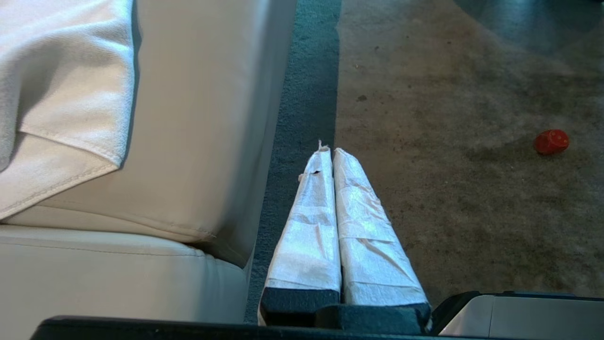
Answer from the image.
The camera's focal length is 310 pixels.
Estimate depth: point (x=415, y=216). 701 millimeters or so.
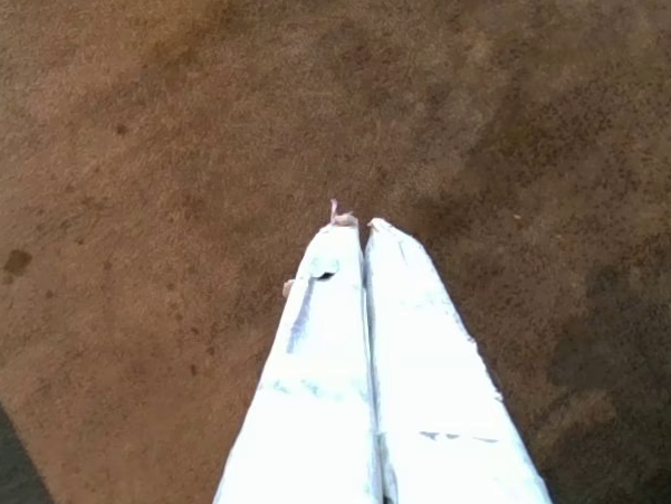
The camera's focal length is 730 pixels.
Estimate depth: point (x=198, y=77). 591 millimeters or so.
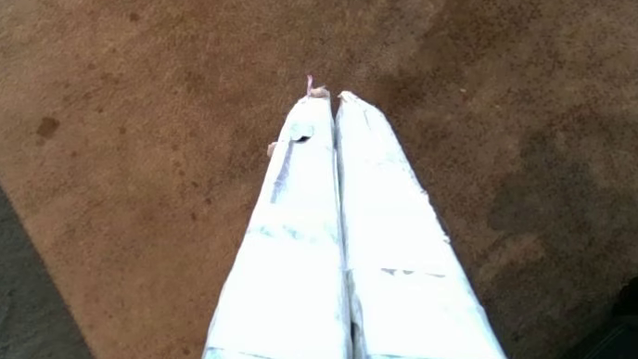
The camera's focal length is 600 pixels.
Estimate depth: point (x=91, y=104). 569 millimeters or so.
